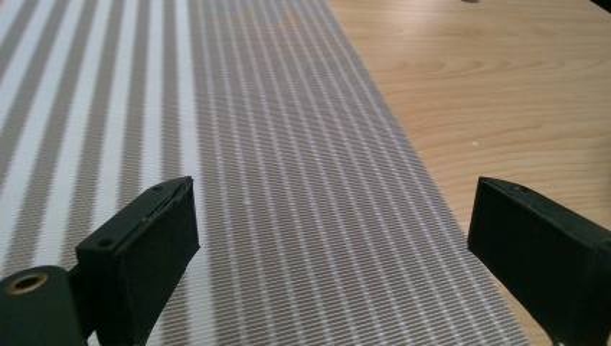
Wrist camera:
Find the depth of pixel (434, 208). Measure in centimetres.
~20.2 centimetres
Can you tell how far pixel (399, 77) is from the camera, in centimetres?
~28.9 centimetres
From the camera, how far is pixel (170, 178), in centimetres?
~18.4 centimetres
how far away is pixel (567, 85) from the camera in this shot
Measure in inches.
~12.9 inches
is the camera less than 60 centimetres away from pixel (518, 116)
yes
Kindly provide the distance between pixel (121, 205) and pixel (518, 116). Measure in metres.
~0.320 metres
